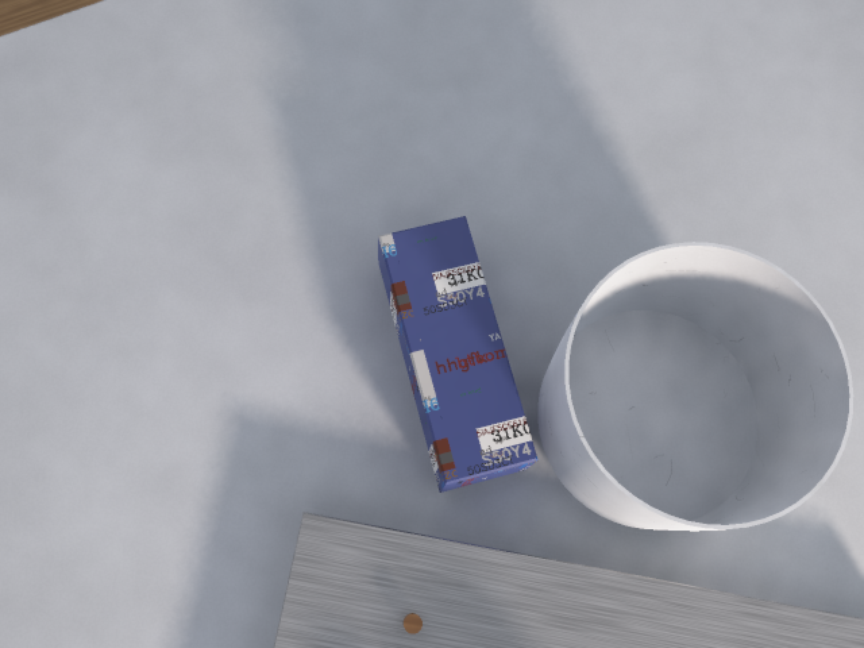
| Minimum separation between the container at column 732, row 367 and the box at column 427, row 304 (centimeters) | 0.7 |
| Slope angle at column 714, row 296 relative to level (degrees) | 87 |
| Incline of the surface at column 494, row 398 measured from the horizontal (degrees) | 0 |
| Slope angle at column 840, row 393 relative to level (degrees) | 89 |
